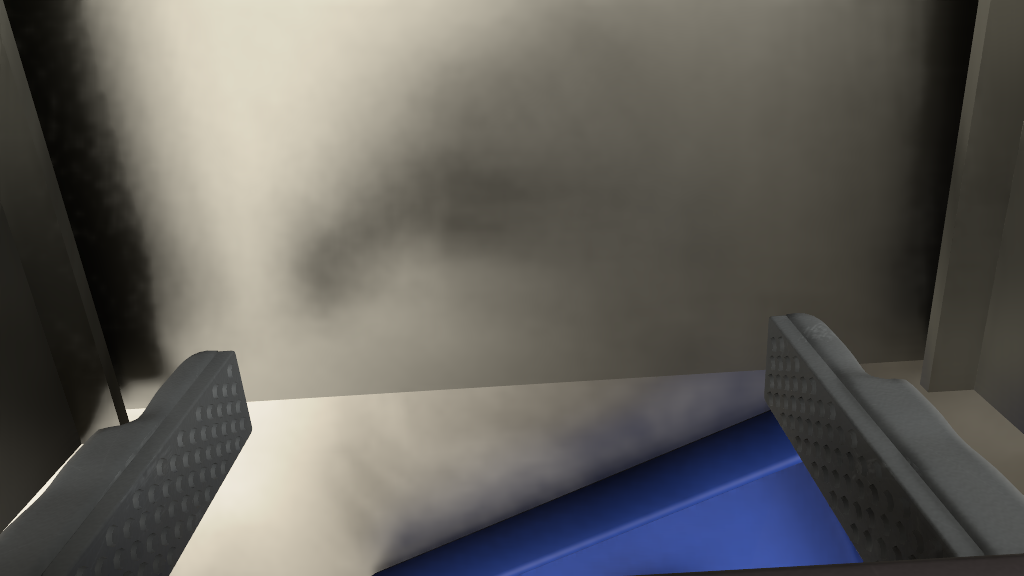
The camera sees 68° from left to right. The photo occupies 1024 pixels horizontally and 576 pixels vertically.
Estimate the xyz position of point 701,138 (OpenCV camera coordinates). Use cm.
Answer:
(4.4, -3.5, 17.9)

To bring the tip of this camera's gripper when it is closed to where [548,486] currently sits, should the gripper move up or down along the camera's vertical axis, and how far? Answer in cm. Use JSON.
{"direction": "down", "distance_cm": 3.9}

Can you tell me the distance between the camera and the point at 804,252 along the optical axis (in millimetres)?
189

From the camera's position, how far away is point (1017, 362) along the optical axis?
16.9cm

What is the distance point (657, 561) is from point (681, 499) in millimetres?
42

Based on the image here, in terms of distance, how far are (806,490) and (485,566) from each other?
3.68 inches

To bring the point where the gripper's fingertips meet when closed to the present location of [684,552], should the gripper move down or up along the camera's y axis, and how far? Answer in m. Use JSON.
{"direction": "down", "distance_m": 0.060}

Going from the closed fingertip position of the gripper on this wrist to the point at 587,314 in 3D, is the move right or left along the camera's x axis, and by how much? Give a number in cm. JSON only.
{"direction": "right", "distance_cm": 2.1}

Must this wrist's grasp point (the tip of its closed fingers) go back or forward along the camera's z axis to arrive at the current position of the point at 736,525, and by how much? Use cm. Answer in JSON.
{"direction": "forward", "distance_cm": 6.0}

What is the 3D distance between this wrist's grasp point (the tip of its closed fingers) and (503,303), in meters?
0.04

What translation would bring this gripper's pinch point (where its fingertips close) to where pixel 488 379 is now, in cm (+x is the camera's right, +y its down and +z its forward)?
(-0.4, 0.6, 4.0)

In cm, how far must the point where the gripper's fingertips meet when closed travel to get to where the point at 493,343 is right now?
3.6

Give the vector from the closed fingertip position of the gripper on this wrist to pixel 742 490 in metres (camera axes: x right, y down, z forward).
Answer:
(0.068, 0.039, 0.055)

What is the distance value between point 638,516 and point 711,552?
43mm

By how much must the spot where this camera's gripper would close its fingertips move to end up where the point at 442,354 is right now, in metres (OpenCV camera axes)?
(-0.016, -0.001, 0.037)

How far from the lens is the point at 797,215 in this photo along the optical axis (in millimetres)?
186

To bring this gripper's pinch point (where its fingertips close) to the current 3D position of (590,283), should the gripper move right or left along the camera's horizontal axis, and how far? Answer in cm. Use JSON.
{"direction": "right", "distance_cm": 2.2}

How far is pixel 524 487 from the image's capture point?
222mm

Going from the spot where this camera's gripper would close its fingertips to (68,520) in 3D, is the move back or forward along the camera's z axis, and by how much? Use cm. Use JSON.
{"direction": "back", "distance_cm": 5.5}

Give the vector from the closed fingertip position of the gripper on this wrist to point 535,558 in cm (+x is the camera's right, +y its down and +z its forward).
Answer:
(0.8, 5.3, 3.9)
